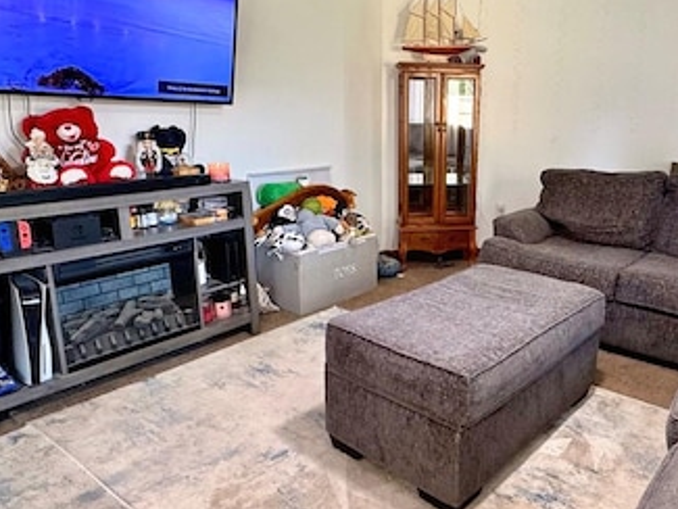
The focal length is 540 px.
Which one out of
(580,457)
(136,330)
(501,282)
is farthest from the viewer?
(136,330)

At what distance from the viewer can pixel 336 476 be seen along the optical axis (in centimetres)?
185

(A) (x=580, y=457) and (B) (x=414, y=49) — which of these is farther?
(B) (x=414, y=49)

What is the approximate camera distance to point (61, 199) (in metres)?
2.34

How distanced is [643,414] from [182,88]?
2.62m

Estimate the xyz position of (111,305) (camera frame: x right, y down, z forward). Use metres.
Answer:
(-0.96, 0.22, 2.67)

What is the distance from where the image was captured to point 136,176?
2731 mm

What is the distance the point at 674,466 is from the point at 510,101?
3.44 meters

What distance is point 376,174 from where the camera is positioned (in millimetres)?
4184

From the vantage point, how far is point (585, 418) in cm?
202

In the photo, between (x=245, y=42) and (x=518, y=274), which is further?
(x=245, y=42)

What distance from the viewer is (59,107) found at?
104 inches

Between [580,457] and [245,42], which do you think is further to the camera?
[245,42]

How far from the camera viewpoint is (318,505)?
1728 millimetres

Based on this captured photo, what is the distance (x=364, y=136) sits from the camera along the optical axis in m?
4.03

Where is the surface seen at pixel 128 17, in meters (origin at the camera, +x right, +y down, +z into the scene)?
(-0.90, -1.07, 2.64)

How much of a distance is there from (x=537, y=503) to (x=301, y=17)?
9.89 ft

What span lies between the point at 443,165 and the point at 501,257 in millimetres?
1192

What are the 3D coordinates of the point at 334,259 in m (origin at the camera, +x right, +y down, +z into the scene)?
(0.01, 0.02, 3.32)

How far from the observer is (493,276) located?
2.24 m

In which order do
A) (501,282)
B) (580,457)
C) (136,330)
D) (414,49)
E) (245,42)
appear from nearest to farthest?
(580,457) → (501,282) → (136,330) → (245,42) → (414,49)

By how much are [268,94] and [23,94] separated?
127 centimetres

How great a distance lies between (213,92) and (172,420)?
5.51 ft
